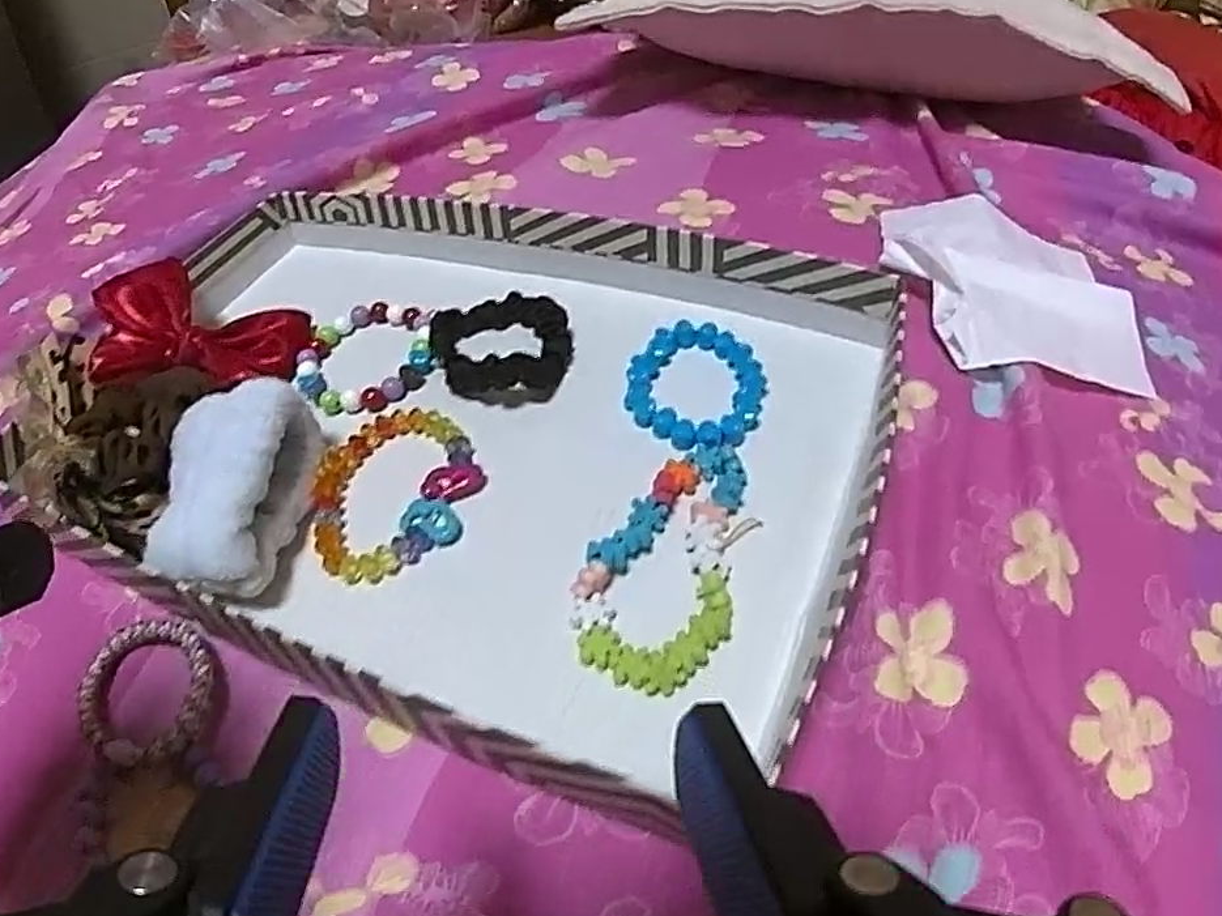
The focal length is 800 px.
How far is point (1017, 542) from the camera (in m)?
0.232
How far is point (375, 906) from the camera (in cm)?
19.4
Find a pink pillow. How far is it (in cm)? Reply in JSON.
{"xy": [835, 11], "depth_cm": 38.9}
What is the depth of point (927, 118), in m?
0.426
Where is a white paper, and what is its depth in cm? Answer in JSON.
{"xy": [1017, 293], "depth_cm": 29.0}
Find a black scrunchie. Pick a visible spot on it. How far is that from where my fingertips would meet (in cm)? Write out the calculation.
Where the fingertips would meet: pixel (504, 733), depth ≈ 12.9 cm
Black scrunchie: pixel (472, 376), depth ≈ 31.2 cm
Forward = object depth - fingertip depth = 31.2 - 12.9 = 18.3 cm
Right of the fingertips ≈ -1.1 cm
Down from the fingertips ≈ -9.0 cm
Total distance = sqrt(forward^2 + right^2 + down^2) = sqrt(18.3^2 + (-1.1)^2 + (-9.0)^2) = 20.4 cm
